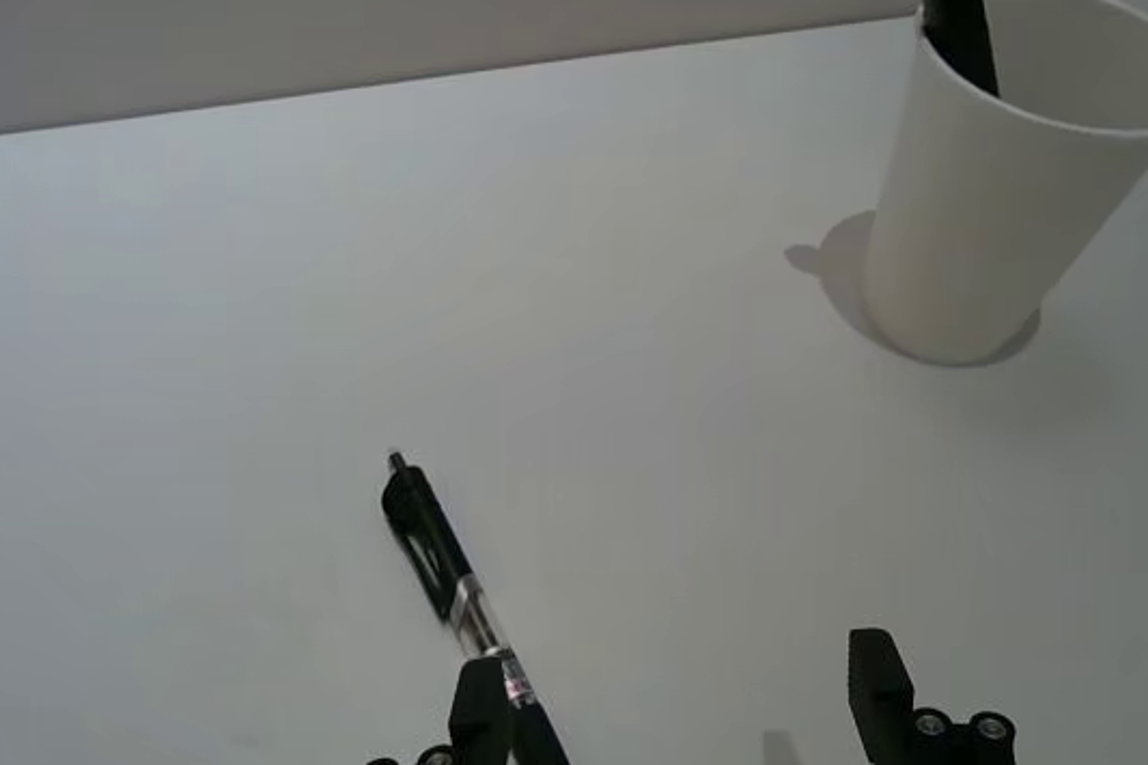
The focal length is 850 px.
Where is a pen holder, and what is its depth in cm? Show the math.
Pixel: (1000, 188)
Opposite edges: (910, 87), (1091, 237)
Size in the image = sqrt((1091 - 910)**2 + (237 - 87)**2) = 235 px
True size ~ 7.5 cm
Distance = focal length * true size / size in the image = 850 * 7.5 / 235 = 27.1 cm
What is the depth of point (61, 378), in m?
0.279
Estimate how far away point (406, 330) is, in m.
0.310
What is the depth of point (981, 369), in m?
0.327
